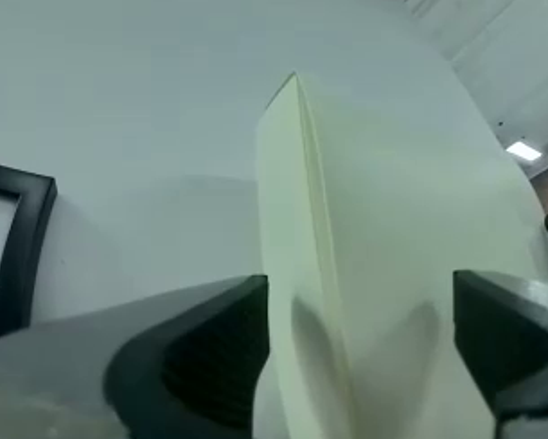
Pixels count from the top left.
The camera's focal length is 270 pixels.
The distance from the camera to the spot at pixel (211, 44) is 26 centimeters.
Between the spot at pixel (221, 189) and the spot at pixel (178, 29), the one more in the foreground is the spot at pixel (221, 189).
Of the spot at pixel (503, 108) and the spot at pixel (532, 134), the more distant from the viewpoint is the spot at pixel (532, 134).
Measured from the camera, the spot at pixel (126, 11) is 22 centimeters away.
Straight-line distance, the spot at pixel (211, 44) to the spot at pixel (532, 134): 467 centimeters.
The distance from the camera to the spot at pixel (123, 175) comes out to 18 centimeters.
